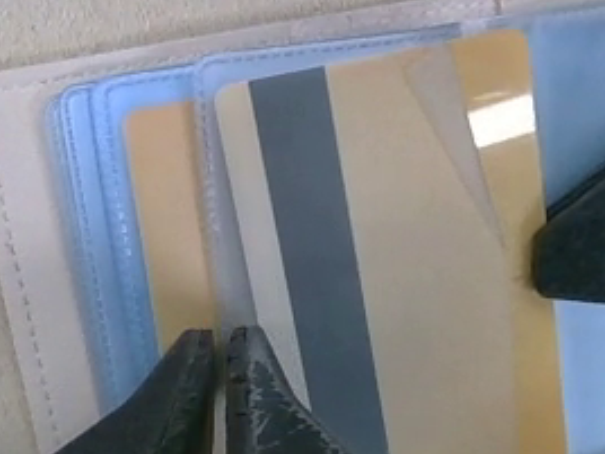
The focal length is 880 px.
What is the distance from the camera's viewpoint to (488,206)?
0.576ft

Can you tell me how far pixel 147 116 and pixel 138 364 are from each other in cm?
4.5

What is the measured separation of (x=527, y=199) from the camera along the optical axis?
178 millimetres

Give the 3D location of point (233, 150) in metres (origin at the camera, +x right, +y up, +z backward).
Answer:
(-0.012, 0.014, -0.158)

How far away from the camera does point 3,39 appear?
0.484 feet

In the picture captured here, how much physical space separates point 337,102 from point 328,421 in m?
0.061

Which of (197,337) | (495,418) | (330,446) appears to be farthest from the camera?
(495,418)

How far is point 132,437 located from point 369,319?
0.269 ft

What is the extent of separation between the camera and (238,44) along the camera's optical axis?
0.161 m

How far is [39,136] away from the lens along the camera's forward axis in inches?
5.95

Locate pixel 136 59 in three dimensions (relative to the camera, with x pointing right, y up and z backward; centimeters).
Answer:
(-3.0, 3.0, -15.5)

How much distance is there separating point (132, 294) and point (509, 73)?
0.278 ft

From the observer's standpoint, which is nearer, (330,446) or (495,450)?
(330,446)

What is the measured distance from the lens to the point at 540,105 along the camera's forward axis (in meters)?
0.177

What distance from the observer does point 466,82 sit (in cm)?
17.1

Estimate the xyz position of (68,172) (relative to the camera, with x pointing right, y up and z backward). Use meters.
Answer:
(-0.041, 0.010, -0.153)

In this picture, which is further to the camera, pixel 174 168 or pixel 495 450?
pixel 495 450

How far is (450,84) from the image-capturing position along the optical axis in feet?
0.559

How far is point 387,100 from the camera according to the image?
0.166 metres

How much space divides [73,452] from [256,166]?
7.9 centimetres

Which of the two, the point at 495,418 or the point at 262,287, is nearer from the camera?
the point at 262,287

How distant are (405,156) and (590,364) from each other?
6.3 cm

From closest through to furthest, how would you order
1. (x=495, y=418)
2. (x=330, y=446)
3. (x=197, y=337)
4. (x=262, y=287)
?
(x=330, y=446) < (x=197, y=337) < (x=262, y=287) < (x=495, y=418)
